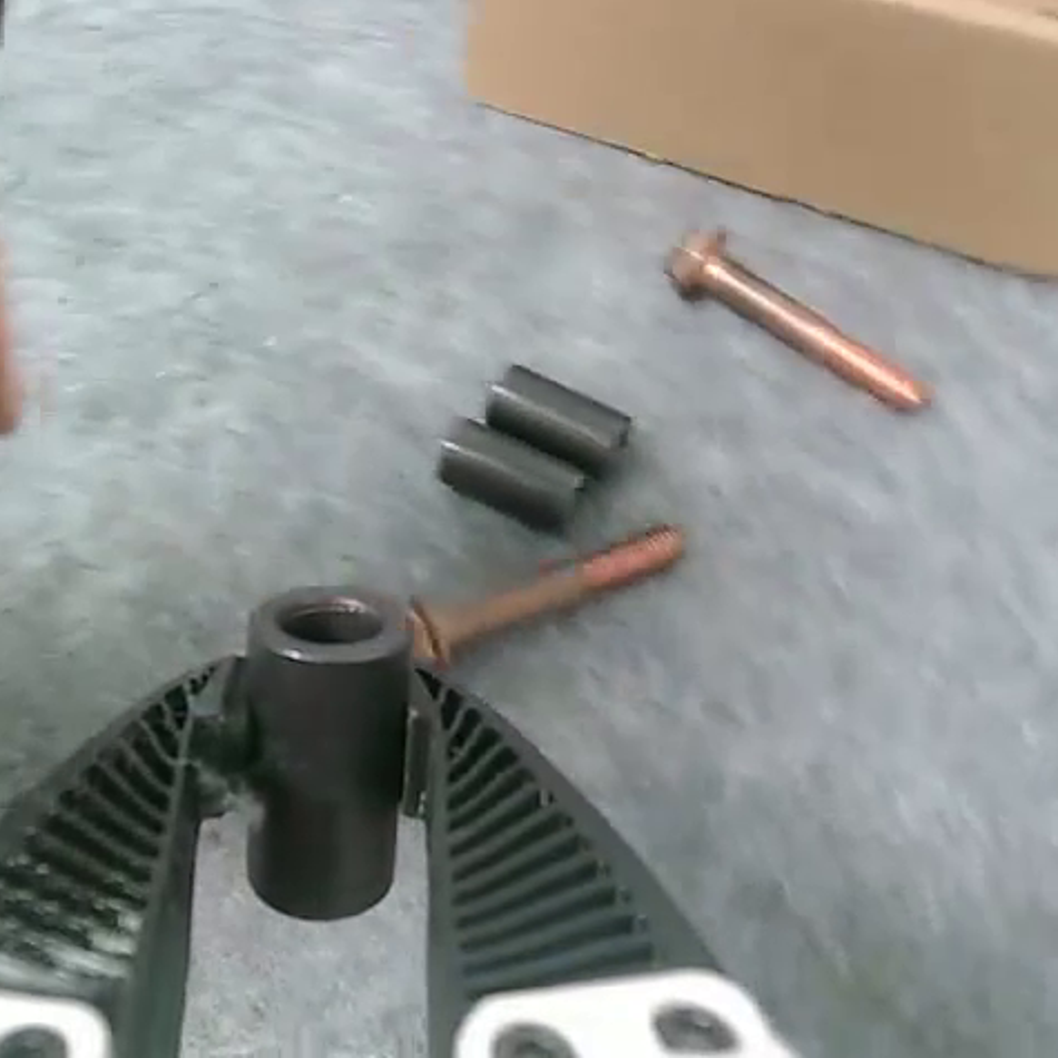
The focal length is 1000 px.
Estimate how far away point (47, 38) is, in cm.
36.2
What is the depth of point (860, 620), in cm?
23.7
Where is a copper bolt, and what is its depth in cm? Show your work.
Location: (700, 266)
Opposite edges: (680, 246), (883, 402)
Apparent size = sqrt((883 - 680)**2 + (402 - 246)**2) = 256 px
Real size ~ 6.7 cm
Depth = focal length * real size / apparent size = 1000 * 6.7 / 256 = 26.2 cm
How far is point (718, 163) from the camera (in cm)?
29.9
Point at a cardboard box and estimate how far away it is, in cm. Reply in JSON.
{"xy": [898, 110], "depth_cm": 25.7}
